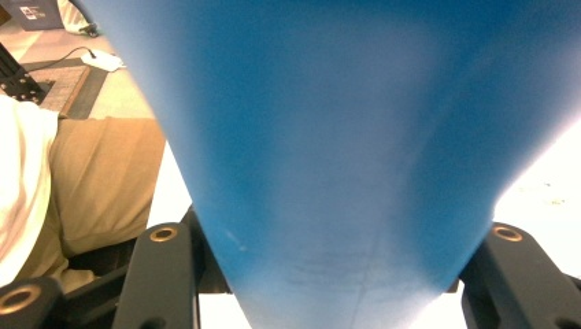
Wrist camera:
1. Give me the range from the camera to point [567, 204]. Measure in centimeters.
17.2 centimeters
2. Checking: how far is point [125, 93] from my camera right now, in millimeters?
1353 millimeters
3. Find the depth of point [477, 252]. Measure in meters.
0.069 meters
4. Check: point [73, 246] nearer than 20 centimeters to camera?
Nope
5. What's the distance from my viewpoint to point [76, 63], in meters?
1.485 meters
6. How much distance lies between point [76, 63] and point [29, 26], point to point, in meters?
0.597 meters
